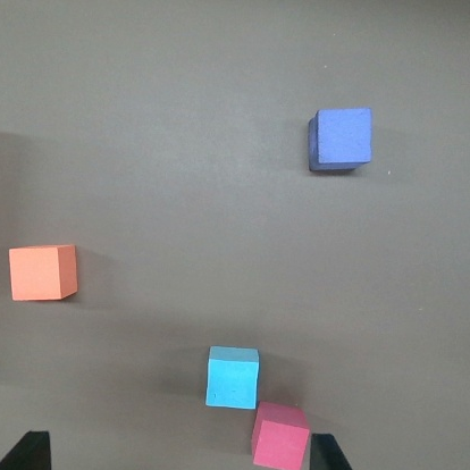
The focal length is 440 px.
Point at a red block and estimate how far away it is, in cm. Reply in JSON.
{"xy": [280, 434], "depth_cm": 53.0}
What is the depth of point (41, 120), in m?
0.558
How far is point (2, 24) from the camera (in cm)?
54.7
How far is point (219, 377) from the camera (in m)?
0.524
